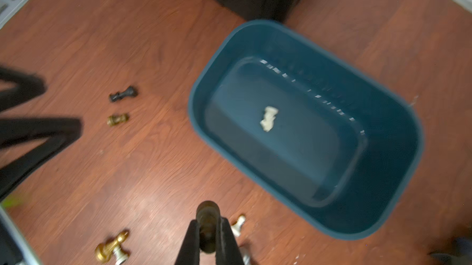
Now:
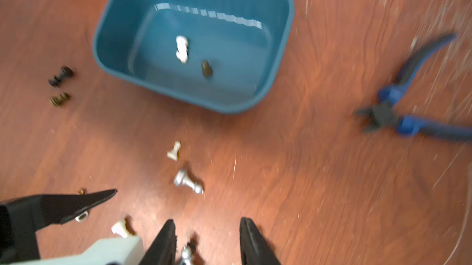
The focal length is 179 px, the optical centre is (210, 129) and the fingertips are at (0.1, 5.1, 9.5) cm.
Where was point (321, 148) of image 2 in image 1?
out of view
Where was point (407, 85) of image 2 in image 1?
out of view
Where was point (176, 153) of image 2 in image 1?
[239, 229]
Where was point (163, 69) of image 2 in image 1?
[239, 126]
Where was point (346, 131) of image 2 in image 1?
[415, 263]
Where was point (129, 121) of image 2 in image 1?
[191, 172]
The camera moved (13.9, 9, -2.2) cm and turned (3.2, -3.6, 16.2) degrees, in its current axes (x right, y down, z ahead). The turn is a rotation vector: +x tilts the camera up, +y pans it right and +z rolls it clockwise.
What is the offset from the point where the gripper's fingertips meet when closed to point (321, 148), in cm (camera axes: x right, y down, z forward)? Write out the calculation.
In image 1: out of view, so can't triangulate
Estimated depth ≈ 22.6 cm
Right of the camera ≈ 14.1 cm
Down from the camera ≈ 2.2 cm
Offset = (right, down, depth) − fingertips = (14.1, 2.2, 22.6) − (0.1, 5.1, 9.5) = (14.0, -2.9, 13.1) cm
Would the fingertips close on that exact spot? no
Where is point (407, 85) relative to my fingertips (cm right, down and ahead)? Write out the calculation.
In image 1: out of view, so can't triangulate
Estimated depth ≈ 20.0 cm
Right of the camera ≈ 22.2 cm
Down from the camera ≈ -4.6 cm
Offset = (right, down, depth) − fingertips = (22.2, -4.6, 20.0) − (0.1, 5.1, 9.5) = (22.1, -9.7, 10.5) cm
Would the fingertips close on that exact spot? no
